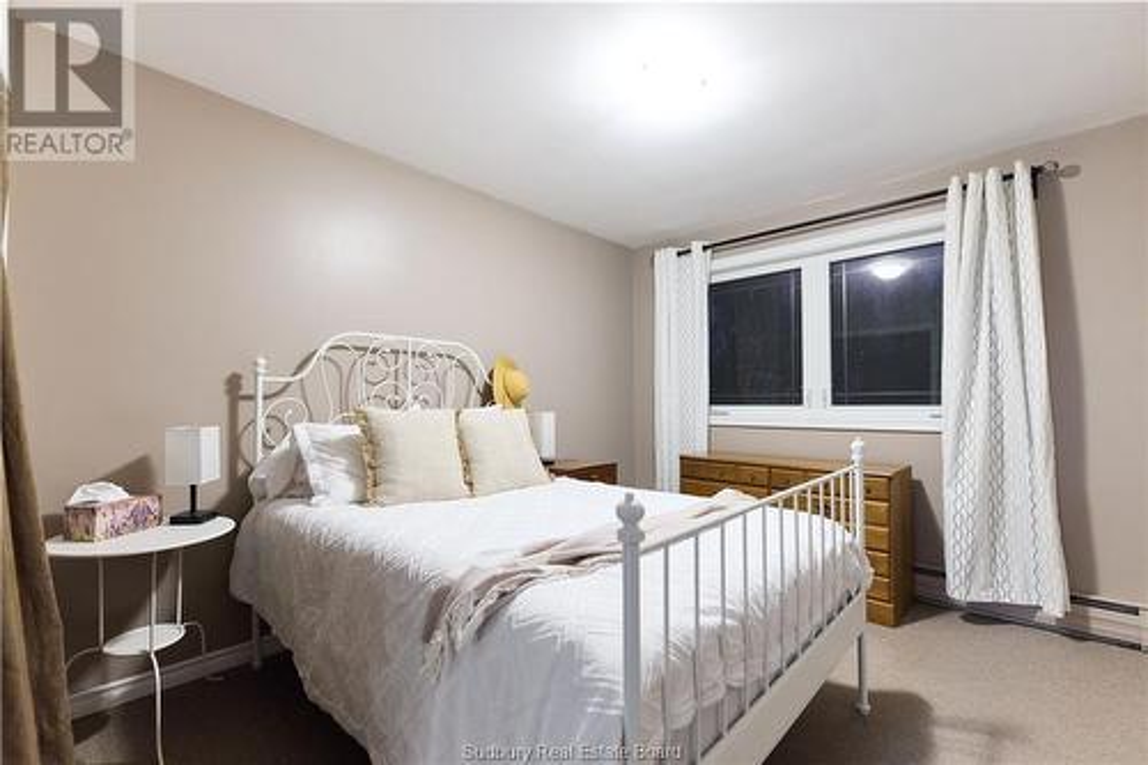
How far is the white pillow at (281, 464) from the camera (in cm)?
233.0
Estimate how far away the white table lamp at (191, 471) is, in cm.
199.9
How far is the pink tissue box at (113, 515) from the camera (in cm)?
179.6
